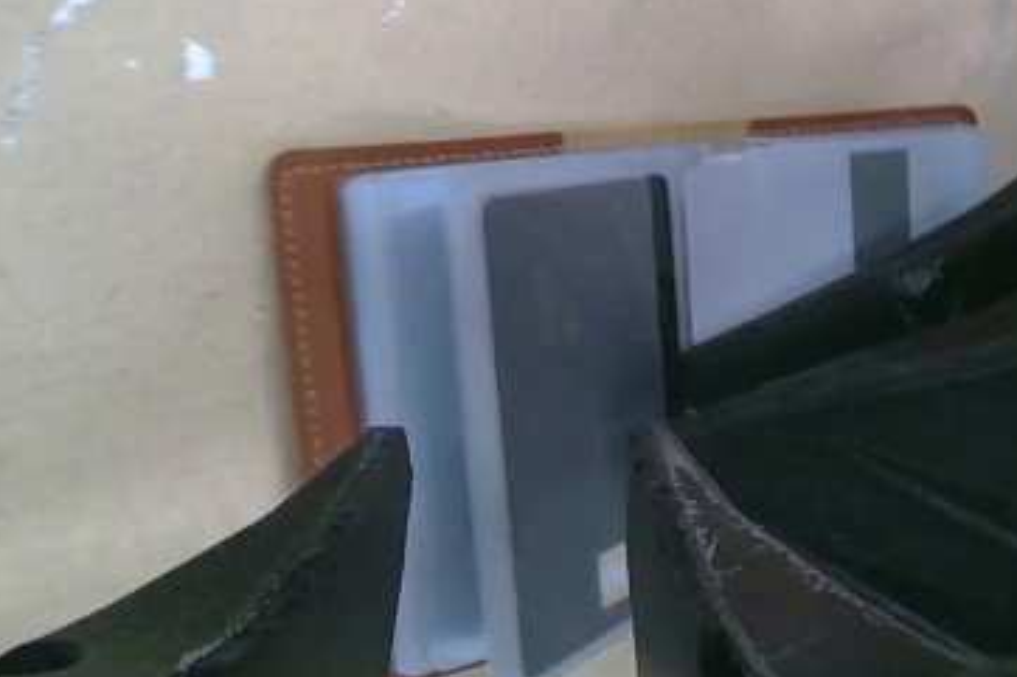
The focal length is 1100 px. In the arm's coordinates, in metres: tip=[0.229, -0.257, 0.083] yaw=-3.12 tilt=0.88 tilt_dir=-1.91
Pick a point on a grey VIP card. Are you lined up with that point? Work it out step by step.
Grey VIP card: pixel (577, 257)
Going straight down, the gripper lands at: (405, 394)
Error right in the picture ≈ 0.033 m
Error up in the picture ≈ 0.024 m
Picture right, in the arm's axes = (cos(yaw), sin(yaw)) = (cos(-3.12), sin(-3.12)) = (-1.000, -0.022)
Picture up, in the arm's axes = (-sin(yaw), cos(yaw)) = (0.022, -1.000)
Move = error right × picture right + error up × picture up = 0.033 × (-1.000, -0.022) + 0.024 × (0.022, -1.000) = (-0.032, -0.025) m
Goal = tip + move = (0.229, -0.257) + (-0.032, -0.025) = (0.197, -0.282) m
Length of the move = √((-0.032)² + (-0.025)²) = 0.041 m
Lined up (within 0.02 m)? 0.041 ≥ 0.02, so no
